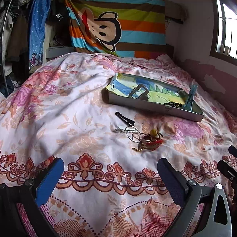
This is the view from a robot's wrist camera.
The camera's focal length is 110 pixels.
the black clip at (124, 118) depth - 294 mm.
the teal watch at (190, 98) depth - 333 mm.
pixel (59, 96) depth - 264 mm.
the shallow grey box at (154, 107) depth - 323 mm.
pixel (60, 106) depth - 240 mm.
